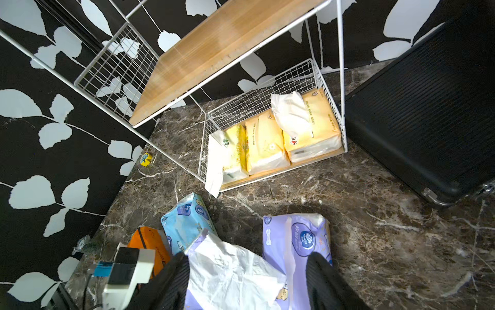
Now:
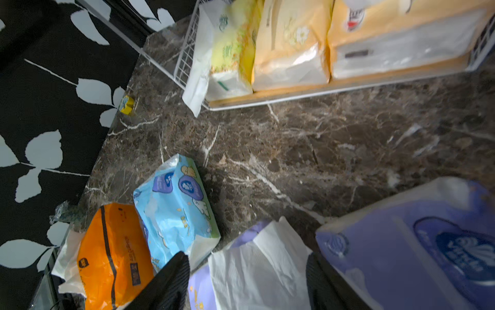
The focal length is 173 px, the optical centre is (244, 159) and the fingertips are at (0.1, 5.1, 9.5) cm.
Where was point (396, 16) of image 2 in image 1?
[309, 139]
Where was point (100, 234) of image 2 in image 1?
[141, 245]
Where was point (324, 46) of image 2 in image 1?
[284, 151]
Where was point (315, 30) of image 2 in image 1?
[278, 144]
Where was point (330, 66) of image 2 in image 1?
[289, 158]
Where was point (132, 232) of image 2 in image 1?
[159, 244]
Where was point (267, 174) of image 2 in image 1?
[247, 202]
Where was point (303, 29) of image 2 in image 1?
[272, 144]
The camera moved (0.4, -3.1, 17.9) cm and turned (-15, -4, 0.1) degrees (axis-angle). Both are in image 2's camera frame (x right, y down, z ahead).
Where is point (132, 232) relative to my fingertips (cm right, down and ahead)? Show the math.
Match in image 1: (159, 244)
Lens distortion: small
Corrected for the turn = (159, 244) rotated by (15, 4, -0.1) degrees = (180, 192)
Parallax in x = 180 - 132 = 48 px
Pixels from centre = 180 - 244 = -64 px
Depth = (focal length * move right - pixels from centre * move ahead) / parallax = (173 * 0.4 - (-64) * 17.9) / 48 = (69.2 - (-1145.6)) / 48 = 1214.8 / 48 = 25.3 cm
Right of the camera ≈ -16.4 cm
Down from the camera ≈ 10.0 cm
From the fingertips = (right, down, depth) - fingertips = (-16.4, 10.0, 25.3) - (0.1, 5.1, 9.5) = (-16.5, 4.9, 15.8) cm
Between the fingers? no
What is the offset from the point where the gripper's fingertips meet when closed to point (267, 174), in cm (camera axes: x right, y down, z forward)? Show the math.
Match in image 1: (247, 202)
Lens distortion: small, but non-square pixels can throw off triangulation
Estimated depth ≈ 21.7 cm
Right of the camera = (x - centre x) * depth / focal length = (267 - 244) * 21.7 / 173 = 2.9 cm
Down from the camera = (y - centre y) * depth / focal length = (174 - 159) * 21.7 / 173 = 1.9 cm
From the fingertips = (right, down, depth) - fingertips = (2.9, 1.9, 21.7) - (0.1, 5.1, 9.5) = (2.8, -3.2, 12.2) cm
Between the fingers? no
